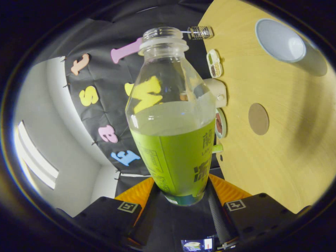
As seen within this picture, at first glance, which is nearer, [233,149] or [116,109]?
[233,149]

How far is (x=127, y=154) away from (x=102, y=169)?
0.943 m

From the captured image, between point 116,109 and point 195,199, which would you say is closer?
point 195,199

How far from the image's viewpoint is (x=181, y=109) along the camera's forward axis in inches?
2.41

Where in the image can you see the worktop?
(292,167)

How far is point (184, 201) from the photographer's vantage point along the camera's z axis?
9.9cm

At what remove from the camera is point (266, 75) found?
164 mm

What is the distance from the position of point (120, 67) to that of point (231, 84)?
77.5cm

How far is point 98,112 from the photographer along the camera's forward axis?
944mm

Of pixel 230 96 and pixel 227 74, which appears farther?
pixel 230 96

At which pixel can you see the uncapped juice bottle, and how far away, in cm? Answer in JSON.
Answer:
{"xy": [172, 140], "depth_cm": 6.5}

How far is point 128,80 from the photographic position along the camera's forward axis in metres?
0.752

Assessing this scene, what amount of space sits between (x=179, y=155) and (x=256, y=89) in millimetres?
333

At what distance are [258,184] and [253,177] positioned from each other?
0.050 m

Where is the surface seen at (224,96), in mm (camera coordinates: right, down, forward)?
(252, -159, 454)

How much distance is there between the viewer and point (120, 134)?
3.411 feet

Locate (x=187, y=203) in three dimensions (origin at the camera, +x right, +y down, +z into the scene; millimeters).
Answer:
(19, 109, 103)

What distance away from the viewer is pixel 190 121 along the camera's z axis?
2.46 inches

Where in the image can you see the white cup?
(282, 40)

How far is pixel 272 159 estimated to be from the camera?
0.189 meters
